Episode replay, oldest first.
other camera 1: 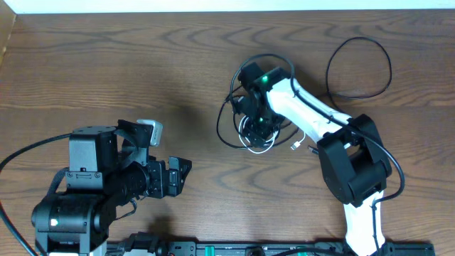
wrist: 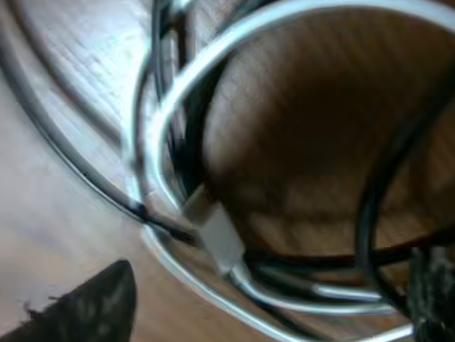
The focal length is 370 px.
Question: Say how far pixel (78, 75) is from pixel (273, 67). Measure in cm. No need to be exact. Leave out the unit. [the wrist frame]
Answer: 6

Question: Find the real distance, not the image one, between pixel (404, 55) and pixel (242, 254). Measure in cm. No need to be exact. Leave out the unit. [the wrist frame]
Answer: 8

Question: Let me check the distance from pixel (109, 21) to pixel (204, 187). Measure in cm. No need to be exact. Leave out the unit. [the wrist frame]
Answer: 5

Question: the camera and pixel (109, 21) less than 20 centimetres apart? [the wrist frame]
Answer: yes

